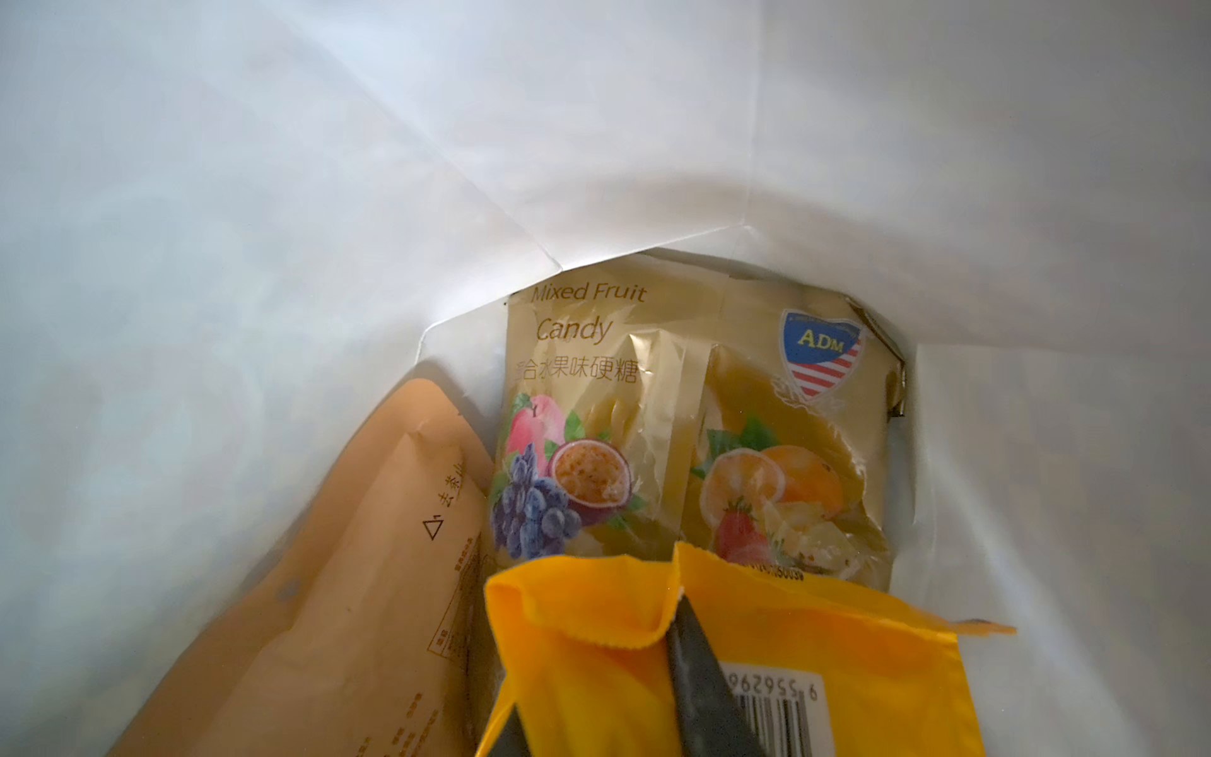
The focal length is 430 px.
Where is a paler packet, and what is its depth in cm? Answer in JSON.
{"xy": [704, 392], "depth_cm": 16.2}
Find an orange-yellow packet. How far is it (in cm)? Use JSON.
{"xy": [842, 663], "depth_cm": 8.1}
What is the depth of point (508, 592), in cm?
7.3
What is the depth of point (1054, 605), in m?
0.105
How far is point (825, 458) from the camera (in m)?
0.161
